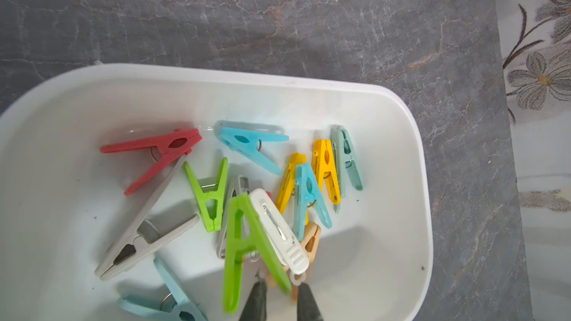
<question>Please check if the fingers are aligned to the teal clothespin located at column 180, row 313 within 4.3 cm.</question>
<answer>no</answer>
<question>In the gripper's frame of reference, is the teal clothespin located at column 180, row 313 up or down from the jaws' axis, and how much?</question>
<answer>6.1 cm down</answer>
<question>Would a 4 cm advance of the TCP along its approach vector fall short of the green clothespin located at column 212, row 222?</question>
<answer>yes</answer>
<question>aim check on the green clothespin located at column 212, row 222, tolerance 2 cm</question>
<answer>no</answer>
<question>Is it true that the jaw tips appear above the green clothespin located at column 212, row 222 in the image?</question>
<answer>no</answer>
